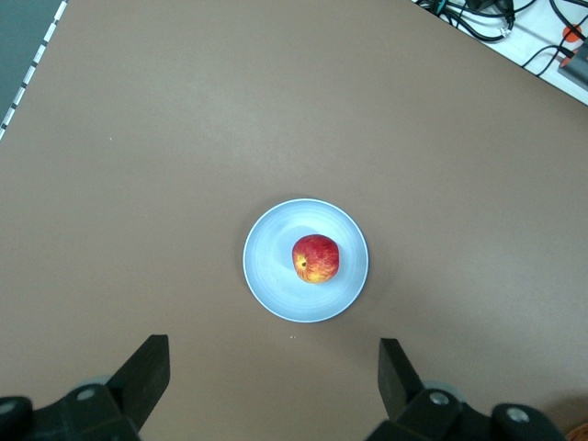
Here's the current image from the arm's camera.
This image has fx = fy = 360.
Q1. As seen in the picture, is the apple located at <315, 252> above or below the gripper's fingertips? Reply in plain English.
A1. The apple located at <315, 252> appears above the gripper's fingertips in the picture.

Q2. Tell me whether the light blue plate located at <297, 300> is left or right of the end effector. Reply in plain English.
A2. Compared with the jaws, the light blue plate located at <297, 300> is off to the right.

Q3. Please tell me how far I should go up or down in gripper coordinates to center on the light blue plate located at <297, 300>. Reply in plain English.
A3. The up/down move of the end effector in its own frame that lines it up with the light blue plate located at <297, 300> is 3.9 in down.

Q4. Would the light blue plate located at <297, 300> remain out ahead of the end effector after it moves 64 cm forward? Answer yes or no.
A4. No

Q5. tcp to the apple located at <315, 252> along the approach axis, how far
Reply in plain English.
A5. The fingertips would draw level with the apple located at <315, 252> after a forward move of 13.9 in.

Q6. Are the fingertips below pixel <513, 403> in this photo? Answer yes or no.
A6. No.

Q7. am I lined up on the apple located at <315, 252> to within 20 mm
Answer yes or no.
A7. No

